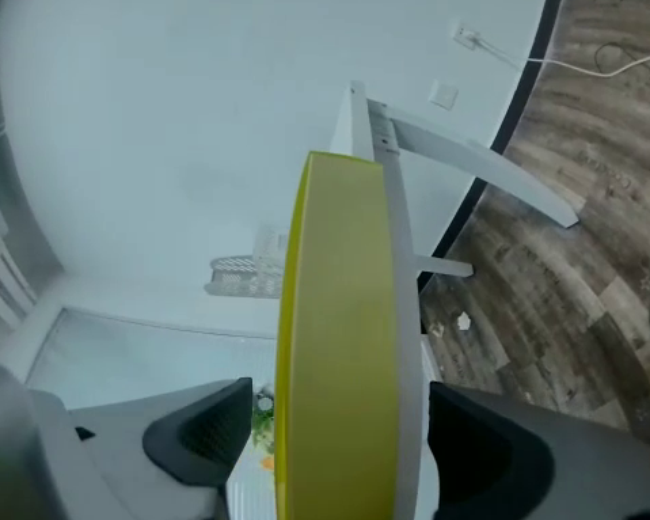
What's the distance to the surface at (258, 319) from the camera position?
106.1 cm.
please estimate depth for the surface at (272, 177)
76.2 cm.
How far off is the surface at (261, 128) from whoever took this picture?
64.3 cm.
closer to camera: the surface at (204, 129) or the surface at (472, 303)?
The surface at (204, 129).
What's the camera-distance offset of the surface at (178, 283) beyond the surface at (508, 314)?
53.4 cm.
